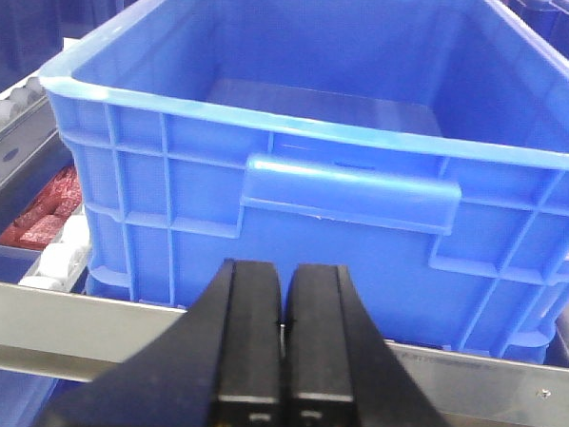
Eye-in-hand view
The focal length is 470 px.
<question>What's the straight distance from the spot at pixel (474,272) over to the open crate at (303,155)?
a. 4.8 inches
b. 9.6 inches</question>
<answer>a</answer>
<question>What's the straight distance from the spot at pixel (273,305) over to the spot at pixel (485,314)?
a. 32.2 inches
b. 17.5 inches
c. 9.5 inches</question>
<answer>c</answer>
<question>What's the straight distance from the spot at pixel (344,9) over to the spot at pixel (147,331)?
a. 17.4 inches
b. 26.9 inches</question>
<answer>a</answer>
